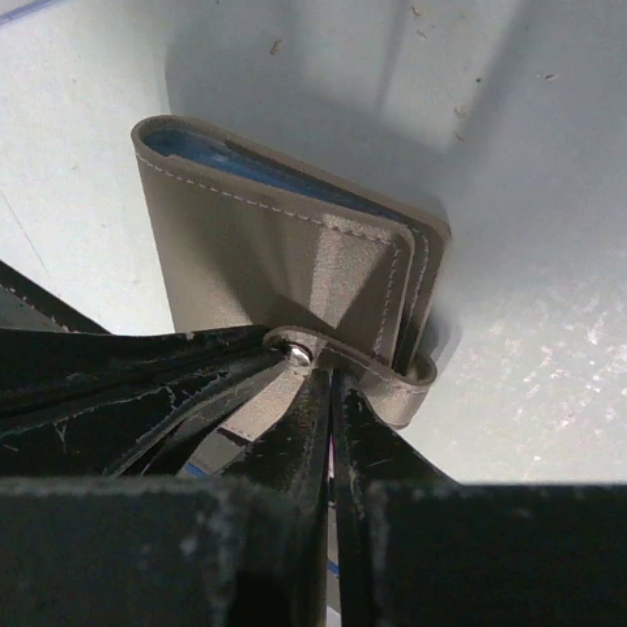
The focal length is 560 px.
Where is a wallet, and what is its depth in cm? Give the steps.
Position in the image: (295, 255)
Opposite edges: (148, 211), (423, 325)
Size in pixels = √((423 - 148)² + (325 - 211)²) = 298 px
Physical size ≈ 7.3 cm
Distance = focal length · physical size / size in pixels = 560 · 7.3 / 298 = 13.7 cm
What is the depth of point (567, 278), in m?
0.112
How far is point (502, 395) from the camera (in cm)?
14.3
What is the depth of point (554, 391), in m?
0.133
